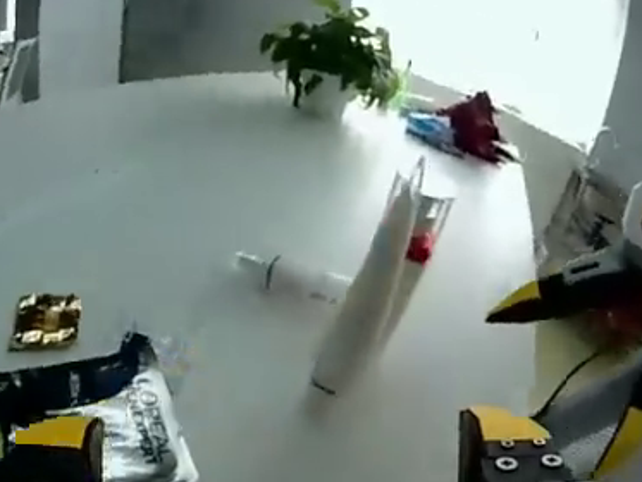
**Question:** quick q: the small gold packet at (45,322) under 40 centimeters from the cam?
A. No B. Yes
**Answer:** B. Yes

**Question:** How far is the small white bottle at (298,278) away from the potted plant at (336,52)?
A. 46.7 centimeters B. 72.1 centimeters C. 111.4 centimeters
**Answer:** B. 72.1 centimeters

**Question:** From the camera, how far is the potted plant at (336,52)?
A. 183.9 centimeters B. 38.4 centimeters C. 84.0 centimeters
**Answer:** C. 84.0 centimeters

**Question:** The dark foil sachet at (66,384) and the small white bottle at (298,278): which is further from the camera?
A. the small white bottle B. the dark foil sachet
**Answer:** A. the small white bottle

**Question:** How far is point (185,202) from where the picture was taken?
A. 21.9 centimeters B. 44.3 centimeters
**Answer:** B. 44.3 centimeters

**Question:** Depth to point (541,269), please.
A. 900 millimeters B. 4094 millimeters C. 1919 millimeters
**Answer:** C. 1919 millimeters

